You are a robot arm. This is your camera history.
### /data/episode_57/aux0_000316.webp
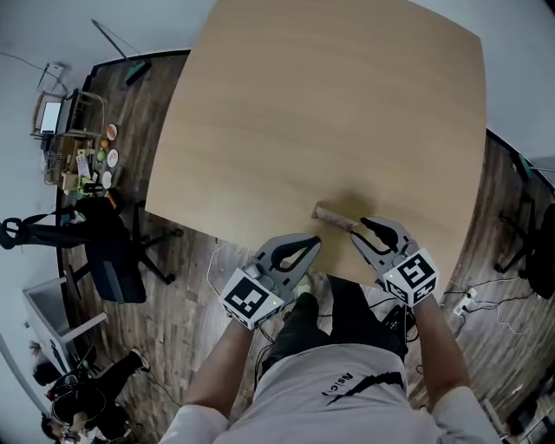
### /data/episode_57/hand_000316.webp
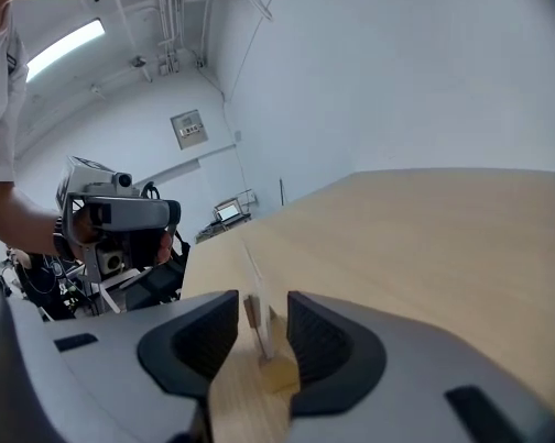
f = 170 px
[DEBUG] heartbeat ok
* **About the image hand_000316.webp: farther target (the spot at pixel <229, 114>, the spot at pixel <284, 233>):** spot at pixel <229, 114>
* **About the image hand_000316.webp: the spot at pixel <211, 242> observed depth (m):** 0.62
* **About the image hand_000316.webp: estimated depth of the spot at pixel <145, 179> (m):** 1.99
